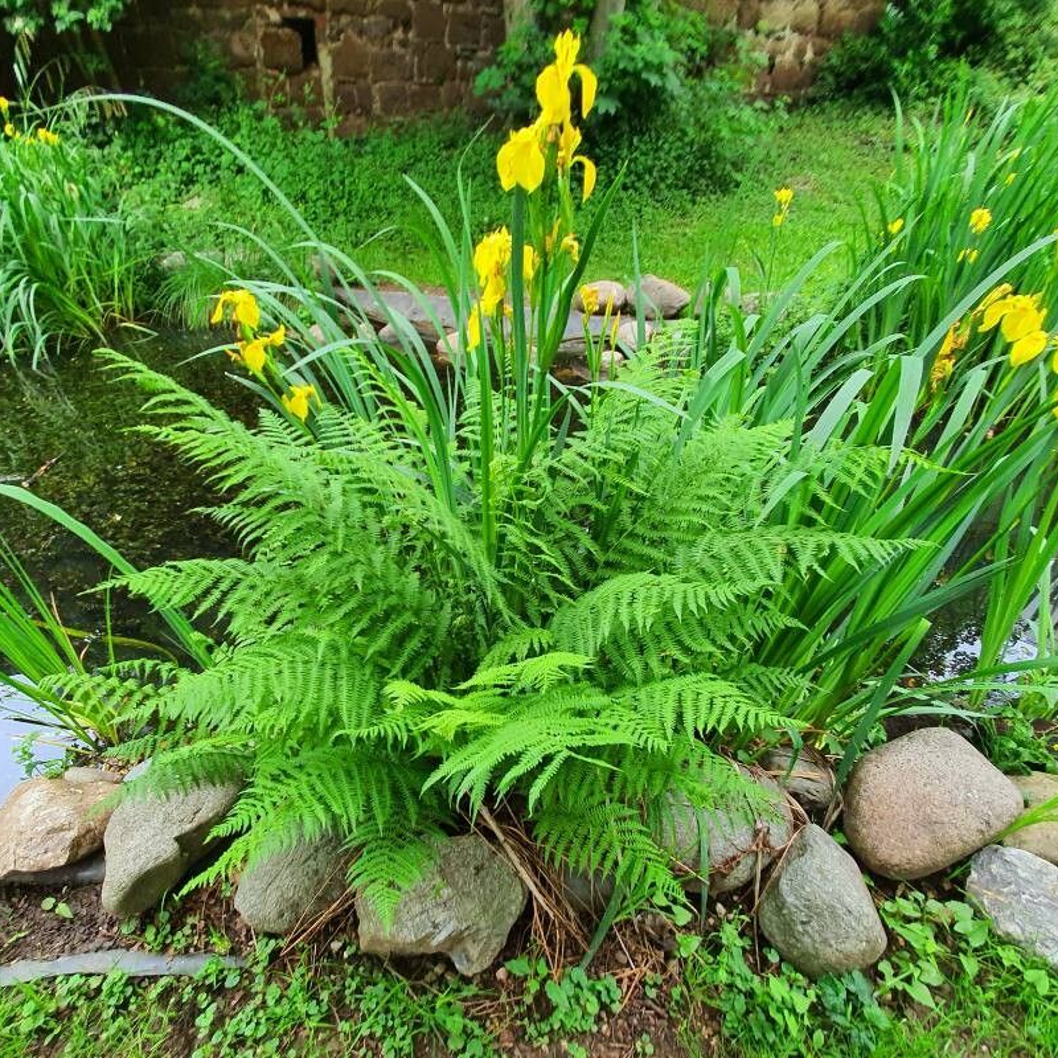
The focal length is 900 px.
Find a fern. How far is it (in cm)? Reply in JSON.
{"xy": [478, 630], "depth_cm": 142.0}
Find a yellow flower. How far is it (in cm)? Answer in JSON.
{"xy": [561, 80], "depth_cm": 90.9}
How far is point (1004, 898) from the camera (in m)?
1.437
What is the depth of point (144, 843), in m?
1.442
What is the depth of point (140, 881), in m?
1.422
